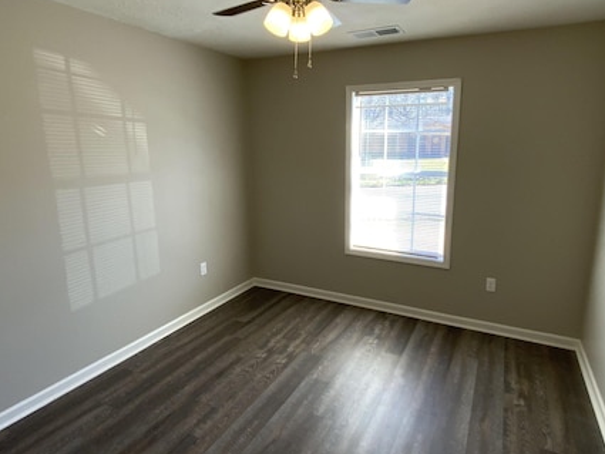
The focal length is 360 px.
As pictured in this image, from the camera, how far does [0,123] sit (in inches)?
81.0

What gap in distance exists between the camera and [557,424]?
78.8 inches

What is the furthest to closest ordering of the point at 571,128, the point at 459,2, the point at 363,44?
the point at 363,44, the point at 571,128, the point at 459,2

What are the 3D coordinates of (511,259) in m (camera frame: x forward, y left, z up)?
(2.79, -1.69, -0.25)

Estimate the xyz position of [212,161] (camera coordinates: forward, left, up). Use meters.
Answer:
(3.46, 0.82, 0.63)

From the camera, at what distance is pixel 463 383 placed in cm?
239

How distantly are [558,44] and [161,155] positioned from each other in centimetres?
306

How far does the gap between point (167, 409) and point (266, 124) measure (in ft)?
8.51

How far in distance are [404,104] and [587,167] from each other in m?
1.44

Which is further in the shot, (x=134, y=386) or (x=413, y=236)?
(x=413, y=236)

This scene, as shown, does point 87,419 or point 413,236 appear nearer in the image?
point 87,419

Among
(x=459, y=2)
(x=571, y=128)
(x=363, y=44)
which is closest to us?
(x=459, y=2)

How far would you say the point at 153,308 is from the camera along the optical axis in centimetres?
307

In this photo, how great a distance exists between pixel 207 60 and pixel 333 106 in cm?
119

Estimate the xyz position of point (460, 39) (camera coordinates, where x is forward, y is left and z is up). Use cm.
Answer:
(268, -124, 147)

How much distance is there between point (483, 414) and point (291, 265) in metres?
2.27

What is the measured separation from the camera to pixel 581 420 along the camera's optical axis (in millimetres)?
2017

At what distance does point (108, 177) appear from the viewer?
8.58 ft

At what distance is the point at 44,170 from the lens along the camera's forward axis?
2263 mm

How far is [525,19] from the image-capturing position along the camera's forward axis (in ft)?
7.36

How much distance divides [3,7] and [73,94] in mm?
505

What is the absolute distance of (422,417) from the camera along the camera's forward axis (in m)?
2.13

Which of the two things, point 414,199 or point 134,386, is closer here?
point 134,386
